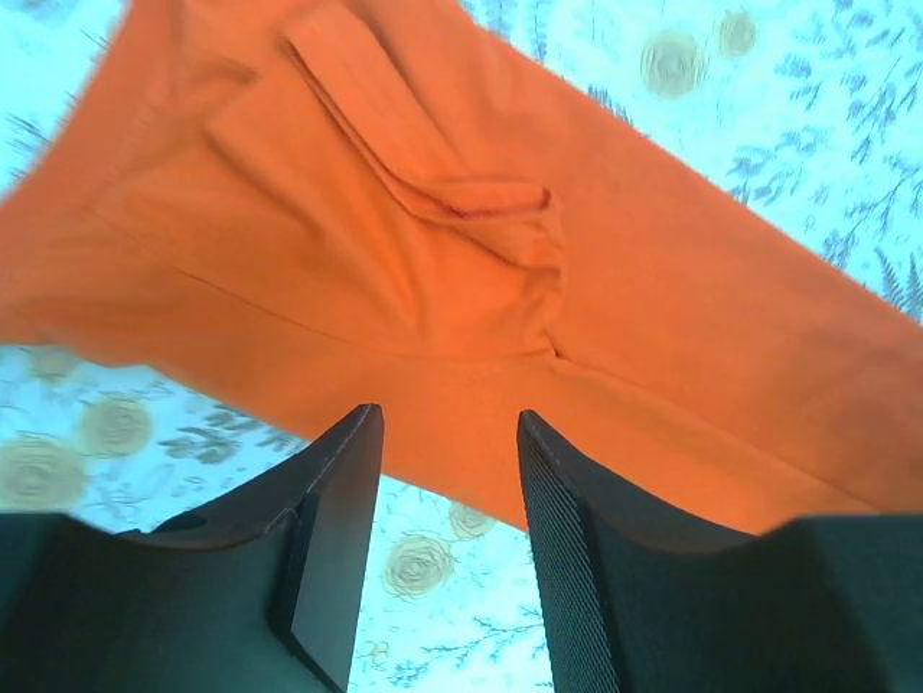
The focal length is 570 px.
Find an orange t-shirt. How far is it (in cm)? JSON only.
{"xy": [309, 208], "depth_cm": 24.9}
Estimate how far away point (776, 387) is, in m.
0.327
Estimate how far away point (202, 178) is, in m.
0.241
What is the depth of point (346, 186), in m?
0.253
